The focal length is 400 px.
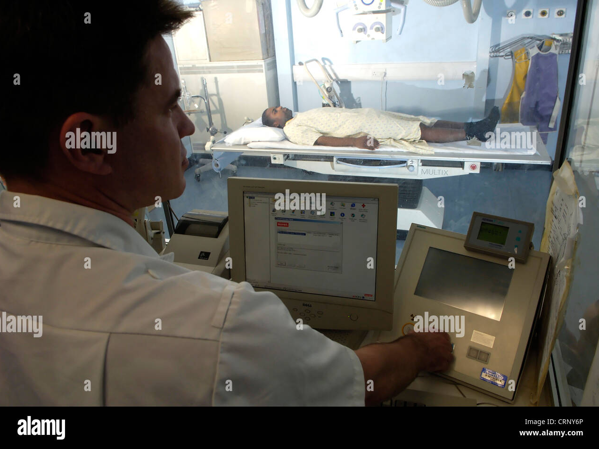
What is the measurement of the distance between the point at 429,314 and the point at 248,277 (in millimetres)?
479

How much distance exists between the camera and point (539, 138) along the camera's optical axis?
2.39 meters

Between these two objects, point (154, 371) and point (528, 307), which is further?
point (528, 307)

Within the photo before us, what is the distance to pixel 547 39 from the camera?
7.16ft

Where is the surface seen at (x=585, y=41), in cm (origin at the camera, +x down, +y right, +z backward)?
(-61, 96, -134)

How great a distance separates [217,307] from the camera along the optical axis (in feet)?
1.76

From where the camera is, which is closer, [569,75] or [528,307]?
[528,307]

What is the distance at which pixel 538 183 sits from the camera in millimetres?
2343

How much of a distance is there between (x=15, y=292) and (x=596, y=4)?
167cm

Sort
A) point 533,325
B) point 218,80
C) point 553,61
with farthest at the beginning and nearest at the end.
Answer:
point 218,80, point 553,61, point 533,325

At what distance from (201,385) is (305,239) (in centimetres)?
55

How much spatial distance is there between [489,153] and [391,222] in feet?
5.70

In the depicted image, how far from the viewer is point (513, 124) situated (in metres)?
2.48

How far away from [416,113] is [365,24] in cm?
75

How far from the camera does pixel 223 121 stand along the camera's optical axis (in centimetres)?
276

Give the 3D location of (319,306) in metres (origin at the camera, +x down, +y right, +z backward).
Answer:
(0.21, 0.05, -1.05)

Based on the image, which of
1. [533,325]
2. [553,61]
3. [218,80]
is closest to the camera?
[533,325]

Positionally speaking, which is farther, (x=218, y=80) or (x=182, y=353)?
(x=218, y=80)

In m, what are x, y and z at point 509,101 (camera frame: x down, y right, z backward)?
(-0.75, 1.29, -2.46)

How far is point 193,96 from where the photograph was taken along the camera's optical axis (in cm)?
265

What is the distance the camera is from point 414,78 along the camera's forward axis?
8.47ft

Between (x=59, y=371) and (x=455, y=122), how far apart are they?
2.62m

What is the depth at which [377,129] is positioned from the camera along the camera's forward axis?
2.63m
